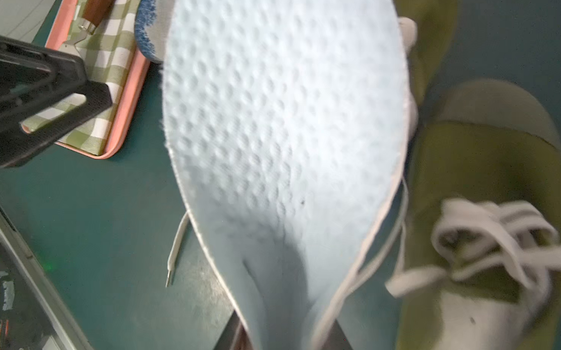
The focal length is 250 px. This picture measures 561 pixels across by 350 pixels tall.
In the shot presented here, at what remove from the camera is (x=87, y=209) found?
339 millimetres

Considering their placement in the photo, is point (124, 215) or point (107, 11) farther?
point (107, 11)

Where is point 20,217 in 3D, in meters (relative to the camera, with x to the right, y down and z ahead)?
(-0.395, 0.060, 0.374)

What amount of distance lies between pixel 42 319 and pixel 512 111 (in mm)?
547

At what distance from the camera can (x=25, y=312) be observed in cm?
32.9

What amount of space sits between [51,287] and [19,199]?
151 mm

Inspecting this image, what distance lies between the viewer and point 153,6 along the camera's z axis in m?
0.31

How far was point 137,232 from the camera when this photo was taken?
0.31 m

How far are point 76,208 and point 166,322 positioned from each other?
0.671 feet

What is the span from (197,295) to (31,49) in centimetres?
23.8

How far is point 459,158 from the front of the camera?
0.19 meters

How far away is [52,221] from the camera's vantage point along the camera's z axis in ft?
1.16

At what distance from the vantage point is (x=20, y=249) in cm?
35.8

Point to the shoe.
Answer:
(425, 13)

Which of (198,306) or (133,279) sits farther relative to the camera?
(133,279)

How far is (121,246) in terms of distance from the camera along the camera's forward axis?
0.31 m

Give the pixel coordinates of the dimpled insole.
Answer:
(283,131)

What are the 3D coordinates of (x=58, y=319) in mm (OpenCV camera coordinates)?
(-286, 174, 316)

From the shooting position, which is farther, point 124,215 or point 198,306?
point 124,215
